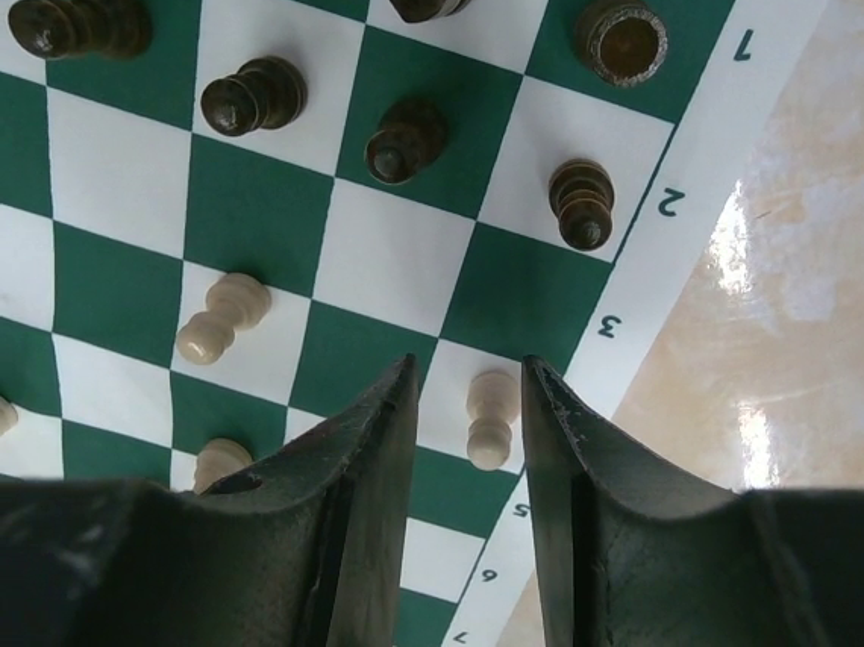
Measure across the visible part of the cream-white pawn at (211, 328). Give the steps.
Actual span: about 2.7 cm
Opposite edges: (184, 356), (258, 282)
Span in pixels = sqrt((258 - 184)^2 + (356 - 282)^2) = 105 px
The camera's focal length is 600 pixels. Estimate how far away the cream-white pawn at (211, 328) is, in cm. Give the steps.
Distance from the camera = focal length * actual span / span in pixels = 600 * 2.7 / 105 = 15.4 cm
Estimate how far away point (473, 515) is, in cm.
19.8
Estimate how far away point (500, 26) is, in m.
0.13
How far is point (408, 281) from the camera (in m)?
0.16
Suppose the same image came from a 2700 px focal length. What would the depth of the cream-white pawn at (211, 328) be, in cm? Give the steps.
Distance from the camera = focal length * actual span / span in pixels = 2700 * 2.7 / 105 = 69.4 cm
